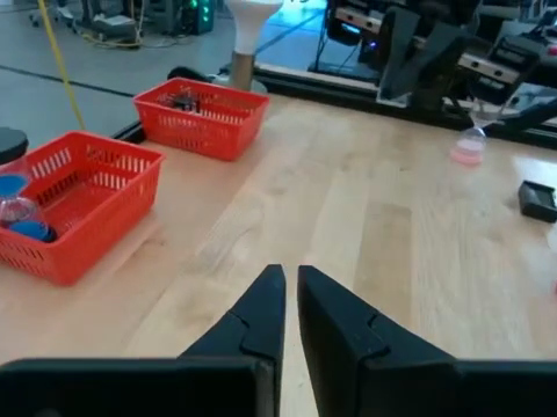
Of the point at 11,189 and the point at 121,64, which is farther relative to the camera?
the point at 121,64

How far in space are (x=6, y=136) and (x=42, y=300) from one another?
0.124 metres

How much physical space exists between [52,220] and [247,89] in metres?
0.395

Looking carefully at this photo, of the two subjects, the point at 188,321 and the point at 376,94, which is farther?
the point at 376,94

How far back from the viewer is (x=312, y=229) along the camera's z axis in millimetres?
378

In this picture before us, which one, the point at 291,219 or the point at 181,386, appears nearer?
the point at 181,386

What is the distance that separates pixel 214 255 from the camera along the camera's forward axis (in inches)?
13.03

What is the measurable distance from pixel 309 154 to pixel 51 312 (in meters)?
0.356

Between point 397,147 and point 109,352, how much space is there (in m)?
0.468

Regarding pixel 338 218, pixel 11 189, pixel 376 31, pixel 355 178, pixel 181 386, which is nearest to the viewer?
pixel 181 386

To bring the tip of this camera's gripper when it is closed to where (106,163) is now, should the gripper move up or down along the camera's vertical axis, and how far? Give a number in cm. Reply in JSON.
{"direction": "up", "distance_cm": 6.6}

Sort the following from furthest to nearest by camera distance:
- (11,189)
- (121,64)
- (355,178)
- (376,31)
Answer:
(121,64) → (355,178) → (376,31) → (11,189)

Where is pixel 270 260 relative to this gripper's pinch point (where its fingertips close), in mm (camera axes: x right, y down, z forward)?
(-10, 26, 225)

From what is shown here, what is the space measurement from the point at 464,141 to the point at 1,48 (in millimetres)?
4196

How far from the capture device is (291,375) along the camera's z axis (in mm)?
247

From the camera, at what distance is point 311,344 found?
3.50 inches

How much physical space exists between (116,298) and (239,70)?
17.58 inches

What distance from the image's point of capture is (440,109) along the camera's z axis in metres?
0.649

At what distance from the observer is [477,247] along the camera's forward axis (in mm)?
388

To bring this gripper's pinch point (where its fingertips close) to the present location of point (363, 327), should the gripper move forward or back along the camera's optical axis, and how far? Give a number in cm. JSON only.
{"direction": "back", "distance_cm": 4.0}

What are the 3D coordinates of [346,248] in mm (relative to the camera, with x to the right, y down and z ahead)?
(63, 38, 362)

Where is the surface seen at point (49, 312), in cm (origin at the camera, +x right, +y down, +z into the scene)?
(-16.6, 7.5, 25.9)

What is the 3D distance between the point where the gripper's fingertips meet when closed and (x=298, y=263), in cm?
22.9

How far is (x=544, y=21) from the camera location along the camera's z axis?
99.4 cm

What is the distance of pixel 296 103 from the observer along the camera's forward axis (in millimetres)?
665

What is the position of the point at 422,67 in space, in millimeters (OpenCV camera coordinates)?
(120, -117, 322)

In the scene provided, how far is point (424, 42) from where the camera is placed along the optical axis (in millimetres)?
334
